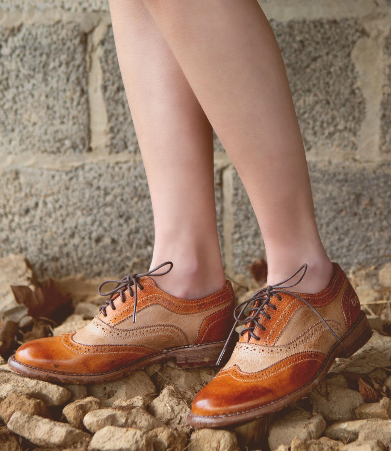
The estimated depth of the shoelace bow at [262, 303] from the camera is 75.4 cm.
The actual distance between the brown leather oxford shoe at [132, 338] and the shoelace bow at [262, 303] is close to 15.7 cm.
Taking depth into account, the spot at [139, 238] and the leather sole at [175, 353] are 39.3 cm apart.
Of the rock at [46, 430] and the leather sole at [175, 353], the one with the larger depth is the leather sole.
Seen from the camera, of the spot at [104, 22] and the brown leather oxford shoe at [132, 338] the further one is the spot at [104, 22].
The spot at [87, 193] is at a depth of 115.1 cm.
